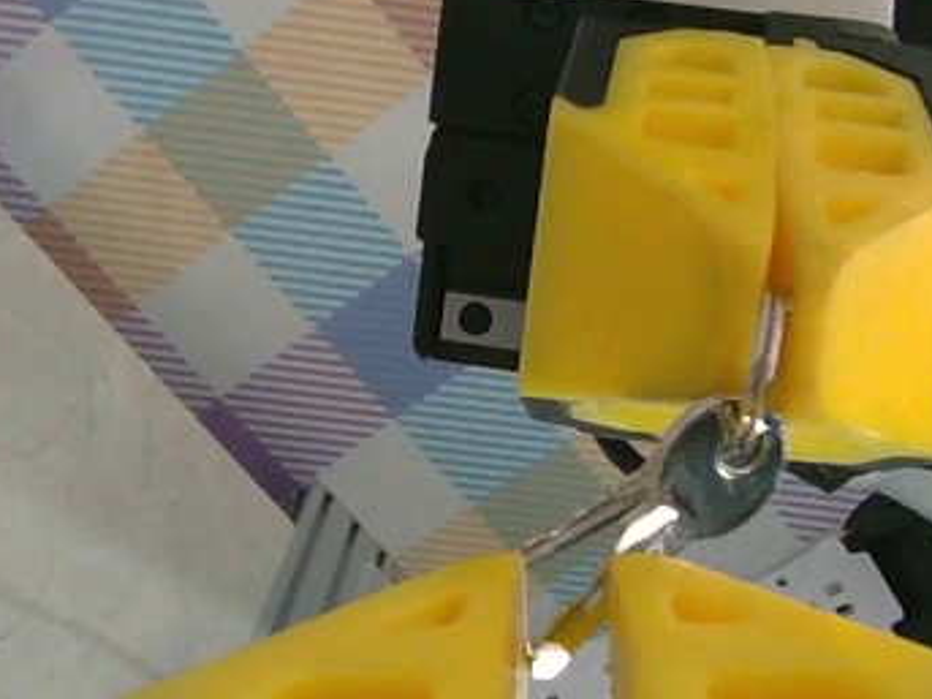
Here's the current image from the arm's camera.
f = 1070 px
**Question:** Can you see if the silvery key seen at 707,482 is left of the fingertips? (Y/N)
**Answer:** N

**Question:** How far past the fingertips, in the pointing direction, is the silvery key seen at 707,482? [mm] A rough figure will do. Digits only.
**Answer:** 5

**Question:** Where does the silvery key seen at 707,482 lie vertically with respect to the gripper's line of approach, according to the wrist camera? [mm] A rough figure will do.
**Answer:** 10 up

